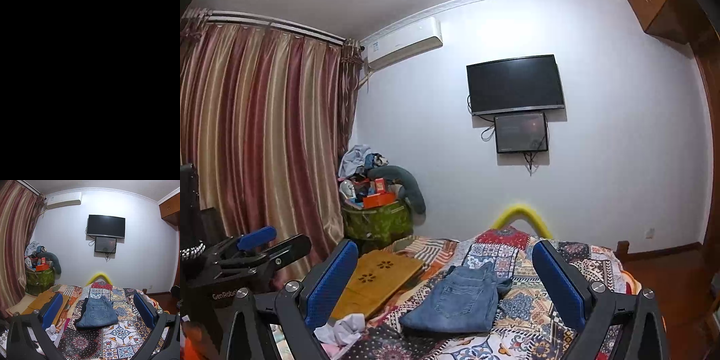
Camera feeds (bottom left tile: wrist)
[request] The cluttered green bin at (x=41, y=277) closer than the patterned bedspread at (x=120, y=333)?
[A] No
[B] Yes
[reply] [A] No
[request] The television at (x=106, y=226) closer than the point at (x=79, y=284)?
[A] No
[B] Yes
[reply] [B] Yes
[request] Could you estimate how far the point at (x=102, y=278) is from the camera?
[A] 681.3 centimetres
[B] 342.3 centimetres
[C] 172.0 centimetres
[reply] [C] 172.0 centimetres
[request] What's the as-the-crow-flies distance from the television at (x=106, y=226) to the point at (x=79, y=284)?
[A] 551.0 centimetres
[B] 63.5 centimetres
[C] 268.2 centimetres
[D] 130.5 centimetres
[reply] [D] 130.5 centimetres
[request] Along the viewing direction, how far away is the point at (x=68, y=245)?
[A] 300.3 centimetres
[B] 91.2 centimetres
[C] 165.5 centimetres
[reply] [C] 165.5 centimetres
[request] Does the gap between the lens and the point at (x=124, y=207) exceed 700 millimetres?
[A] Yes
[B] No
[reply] [A] Yes
